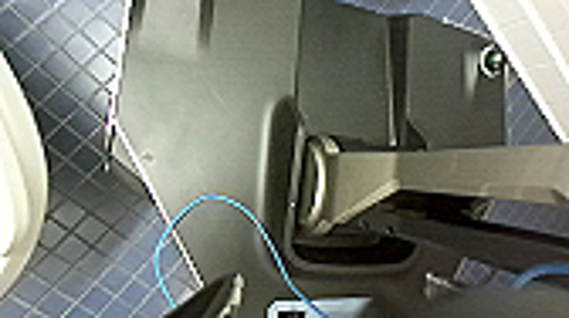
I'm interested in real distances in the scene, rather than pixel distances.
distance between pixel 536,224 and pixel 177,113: 124.1 cm.
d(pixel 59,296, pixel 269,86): 60.2 cm.
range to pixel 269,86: 41.8 cm.
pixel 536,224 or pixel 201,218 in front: Pixel 201,218.
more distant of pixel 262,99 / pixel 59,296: Pixel 59,296.
